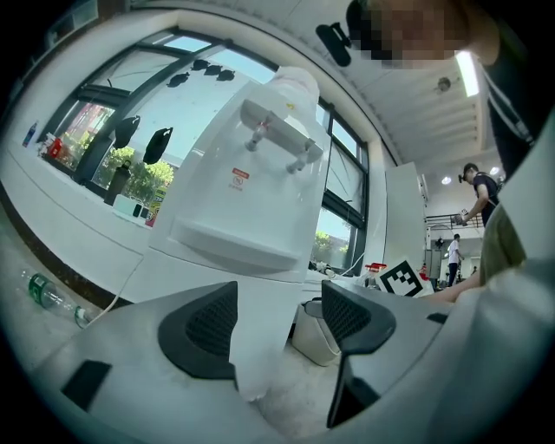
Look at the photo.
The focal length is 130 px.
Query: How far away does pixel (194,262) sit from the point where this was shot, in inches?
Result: 6.7in or so.
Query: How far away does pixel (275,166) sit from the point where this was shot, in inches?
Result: 11.5in or so.
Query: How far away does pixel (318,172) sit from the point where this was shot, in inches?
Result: 13.1in or so.
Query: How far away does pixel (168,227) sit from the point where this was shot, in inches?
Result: 6.2in or so.
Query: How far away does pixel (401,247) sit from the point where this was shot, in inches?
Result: 42.8in or so.
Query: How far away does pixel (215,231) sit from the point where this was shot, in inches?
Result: 6.7in or so.
